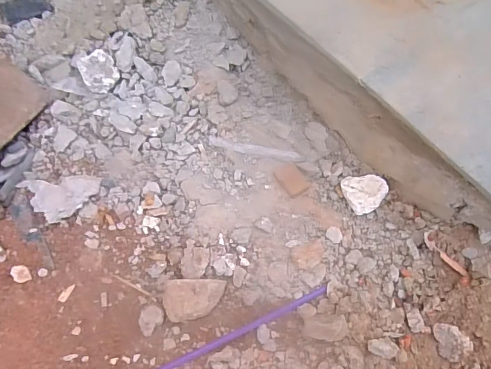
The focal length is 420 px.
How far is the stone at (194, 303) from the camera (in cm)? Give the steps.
Opposite edges: (161, 296), (222, 296)
Actual size ≈ 8.2 cm
Size in the image = 222 - 161 = 61 px
Depth = focal length * actual size / size in the image = 420 * 8.2 / 61 = 56.5 cm
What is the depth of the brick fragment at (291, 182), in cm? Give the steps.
Opposite edges: (279, 165), (303, 193)
Actual size ≈ 5.7 cm
Size in the image = sqrt((303 - 279)^2 + (193 - 165)^2) = 37 px
Depth = focal length * actual size / size in the image = 420 * 5.7 / 37 = 64.7 cm
